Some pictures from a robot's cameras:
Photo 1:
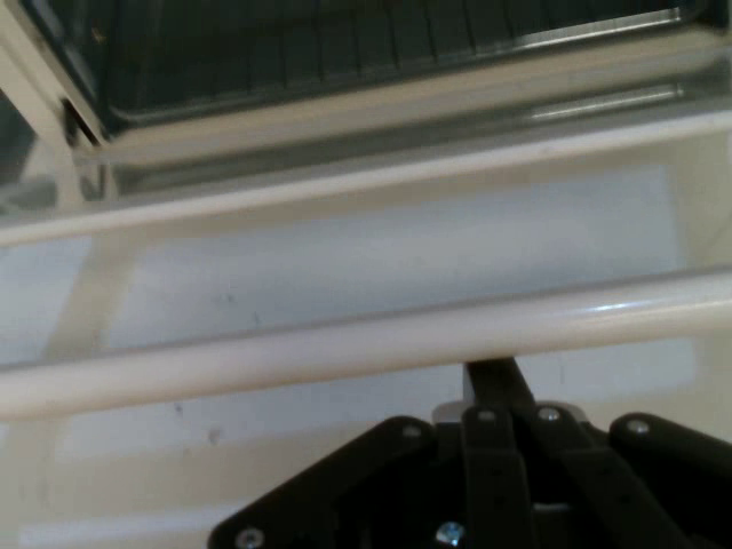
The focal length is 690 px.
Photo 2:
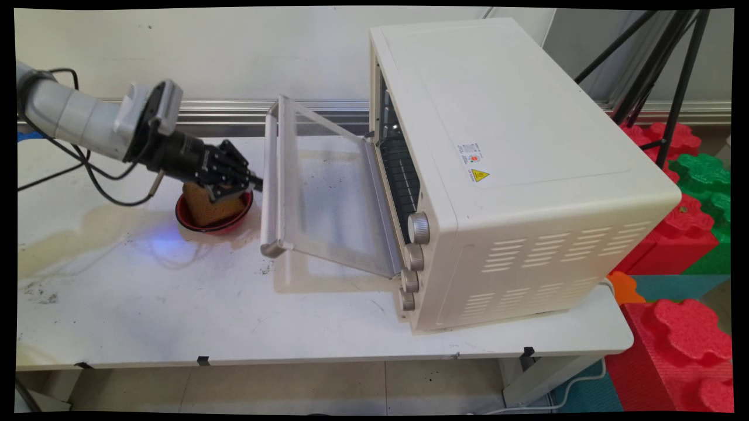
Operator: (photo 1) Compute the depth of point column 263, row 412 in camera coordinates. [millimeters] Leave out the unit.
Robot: 369
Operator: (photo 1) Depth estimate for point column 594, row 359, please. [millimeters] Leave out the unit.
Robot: 353
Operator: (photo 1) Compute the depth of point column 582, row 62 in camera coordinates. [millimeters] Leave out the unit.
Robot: 437
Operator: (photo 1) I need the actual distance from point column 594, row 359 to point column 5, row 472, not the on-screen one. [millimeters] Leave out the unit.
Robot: 318
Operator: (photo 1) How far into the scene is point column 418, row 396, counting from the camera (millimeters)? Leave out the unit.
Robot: 359
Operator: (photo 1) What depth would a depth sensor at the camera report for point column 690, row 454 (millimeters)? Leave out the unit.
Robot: 125
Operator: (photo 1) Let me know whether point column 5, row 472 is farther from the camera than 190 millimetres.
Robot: yes
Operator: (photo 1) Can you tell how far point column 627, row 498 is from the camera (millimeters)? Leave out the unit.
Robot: 104
